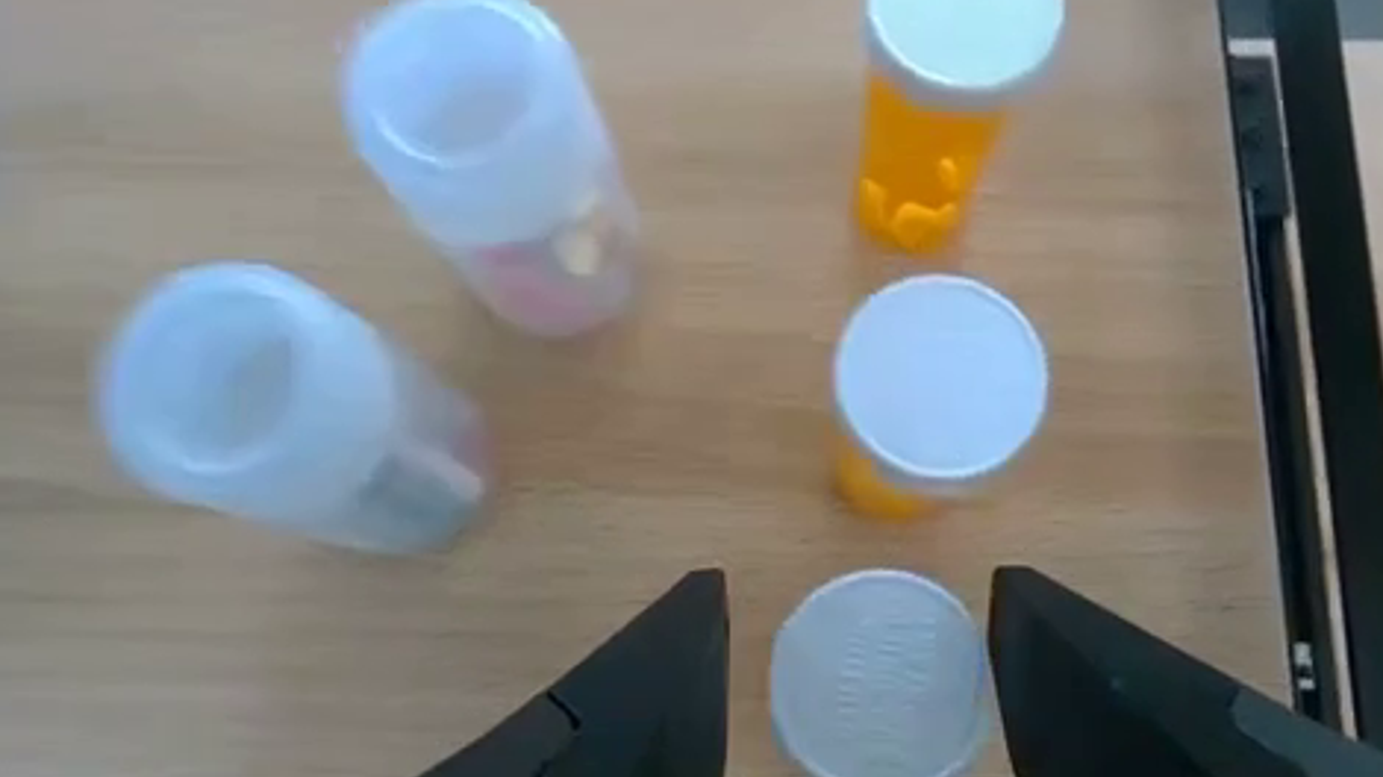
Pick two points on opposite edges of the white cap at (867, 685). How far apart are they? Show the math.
True size ~ 2.3 cm
Endpoints: (772, 685), (987, 685)
Apparent size = 987 - 772 = 215 px
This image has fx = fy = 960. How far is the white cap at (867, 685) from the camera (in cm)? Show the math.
Distance = focal length * true size / apparent size = 960 * 2.3 / 215 = 10.3 cm
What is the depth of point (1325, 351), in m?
0.144
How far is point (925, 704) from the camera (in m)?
0.103
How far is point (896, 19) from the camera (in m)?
0.125
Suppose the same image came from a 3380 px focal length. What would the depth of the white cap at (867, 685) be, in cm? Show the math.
Distance = focal length * true size / apparent size = 3380 * 2.3 / 215 = 36.2 cm
